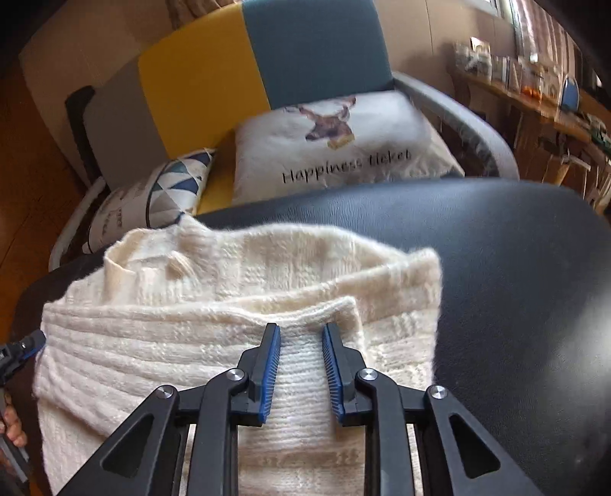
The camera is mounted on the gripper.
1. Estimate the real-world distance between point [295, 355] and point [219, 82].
around 0.719 m
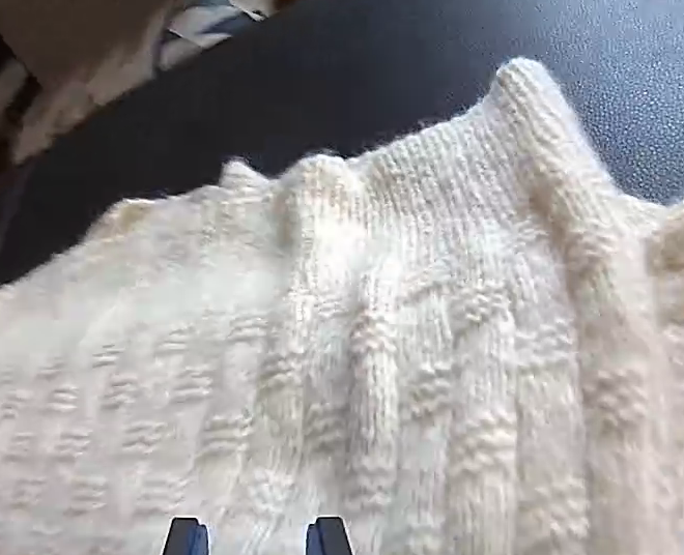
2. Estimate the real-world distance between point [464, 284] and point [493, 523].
around 0.072 m
